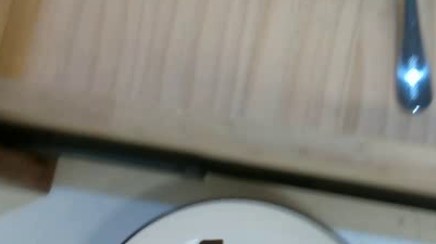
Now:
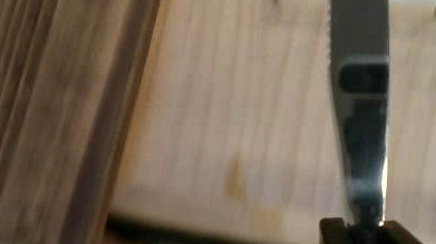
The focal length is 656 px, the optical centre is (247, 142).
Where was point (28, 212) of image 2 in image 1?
out of view
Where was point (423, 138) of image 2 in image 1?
[329, 46]
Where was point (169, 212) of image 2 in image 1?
[30, 111]
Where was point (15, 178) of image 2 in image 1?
out of view
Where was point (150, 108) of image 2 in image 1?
[42, 17]
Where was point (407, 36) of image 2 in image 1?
out of view
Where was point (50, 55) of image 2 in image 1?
out of view
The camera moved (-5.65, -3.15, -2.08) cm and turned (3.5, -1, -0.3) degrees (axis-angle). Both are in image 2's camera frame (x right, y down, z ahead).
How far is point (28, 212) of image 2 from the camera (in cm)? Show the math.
Same point in image 1: out of view, so can't triangulate
Depth by eye ≈ 32.2 cm
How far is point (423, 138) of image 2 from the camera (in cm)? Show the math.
Same point in image 1: (329, 46)
Lens distortion: small
Corrected for the turn = (329, 46) rotated by (-3.5, 1, 0.3) degrees = (340, 87)
Shift in x = 340 − 423 = -83 px
Pixels from centre = 340 − 247 = 93 px
Depth = (focal length × move right − pixels from centre × move ahead) ÷ shift = (656 × (-5.65) − 93 × (-2.08)) ÷ (-83) = (-3706.4 − (-193.44)) ÷ (-83) = -3512.96 ÷ (-83) = 42.3 cm
